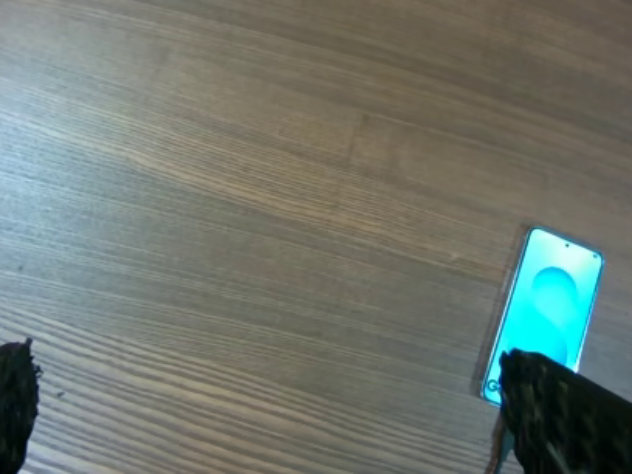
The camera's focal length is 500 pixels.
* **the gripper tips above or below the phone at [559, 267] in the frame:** below
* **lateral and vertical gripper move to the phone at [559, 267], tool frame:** right by 23.1 cm, down by 16.1 cm
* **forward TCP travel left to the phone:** 27.4 cm
